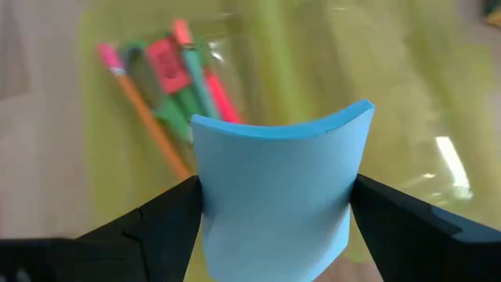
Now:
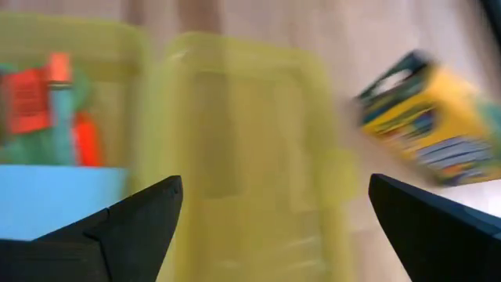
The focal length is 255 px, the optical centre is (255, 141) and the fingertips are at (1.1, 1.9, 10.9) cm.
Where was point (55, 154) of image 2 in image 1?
[200, 106]
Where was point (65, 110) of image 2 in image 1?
[197, 68]
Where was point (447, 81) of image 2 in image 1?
out of view
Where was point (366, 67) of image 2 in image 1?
out of view
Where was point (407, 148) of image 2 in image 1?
out of view
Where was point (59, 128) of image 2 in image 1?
[197, 83]
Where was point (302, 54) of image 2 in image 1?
out of view
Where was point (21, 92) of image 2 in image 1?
[161, 59]
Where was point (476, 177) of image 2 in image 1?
out of view
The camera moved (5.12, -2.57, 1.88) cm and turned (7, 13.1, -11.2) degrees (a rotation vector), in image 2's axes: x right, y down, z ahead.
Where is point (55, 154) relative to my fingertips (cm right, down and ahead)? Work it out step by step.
In image 1: (200, 106)
Lens distortion: small
Corrected for the turn = (200, 106) rotated by (-7, -13.1, 11.2) degrees = (142, 119)
Shift in x = 142 − 55 = 87 px
Pixels from centre = 142 − 255 = -113 px
Depth = (focal length × move right − pixels from centre × move ahead) / shift = (255 × 5.12 − (-113) × 1.88) / 87 = (1305.6 − (-212.44)) / 87 = 1518.04 / 87 = 17.4 cm
Right of the camera ≈ -13.8 cm
Down from the camera ≈ 0.9 cm
From the fingertips = (right, down, depth) − fingertips = (-13.8, 0.9, 17.4) − (1.1, 1.9, 10.9) = (-14.9, -1.0, 6.5) cm
Is that point where the fingertips would close? no
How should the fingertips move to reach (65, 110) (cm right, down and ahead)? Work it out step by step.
In image 1: (197, 68)
Lens distortion: small
Corrected for the turn = (197, 68) rotated by (-7, -13.1, 11.2) degrees = (148, 80)
Shift in x = 148 − 65 = 83 px
Pixels from centre = 148 − 255 = -107 px
Depth = (focal length × move right − pixels from centre × move ahead) / shift = (255 × 5.12 − (-107) × 1.88) / 83 = (1305.6 − (-201.16)) / 83 = 1506.76 / 83 = 18.2 cm
Right of the camera ≈ -13.8 cm
Down from the camera ≈ -2.2 cm
From the fingertips = (right, down, depth) − fingertips = (-13.8, -2.2, 18.2) − (1.1, 1.9, 10.9) = (-14.9, -4.1, 7.3) cm
Is that point where the fingertips would close? no
